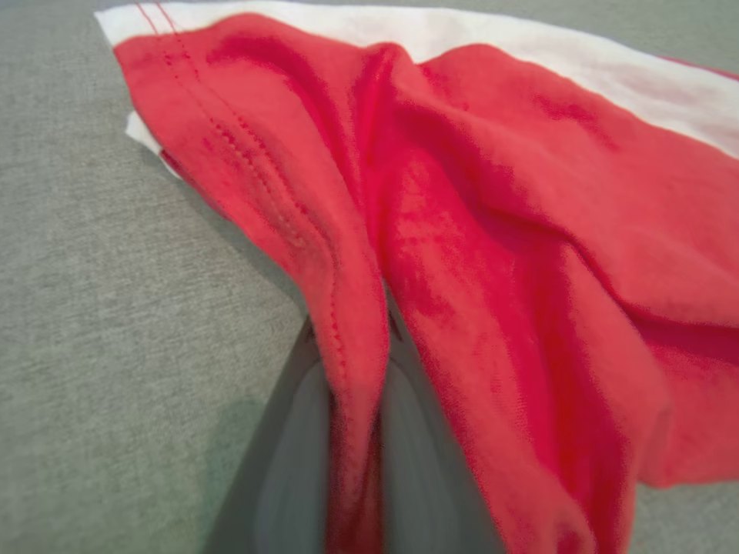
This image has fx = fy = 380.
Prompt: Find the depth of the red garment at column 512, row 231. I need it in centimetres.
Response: Estimated at 11.5 centimetres.

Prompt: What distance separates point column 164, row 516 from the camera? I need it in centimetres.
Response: Looks like 7.6 centimetres.

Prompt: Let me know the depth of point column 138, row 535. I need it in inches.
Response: Its depth is about 2.9 inches.

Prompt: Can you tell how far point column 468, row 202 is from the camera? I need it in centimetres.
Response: Point column 468, row 202 sits about 11.8 centimetres away.

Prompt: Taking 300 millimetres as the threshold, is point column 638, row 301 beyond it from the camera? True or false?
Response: False

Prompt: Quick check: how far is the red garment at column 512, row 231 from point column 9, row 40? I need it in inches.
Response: It's about 6.9 inches.

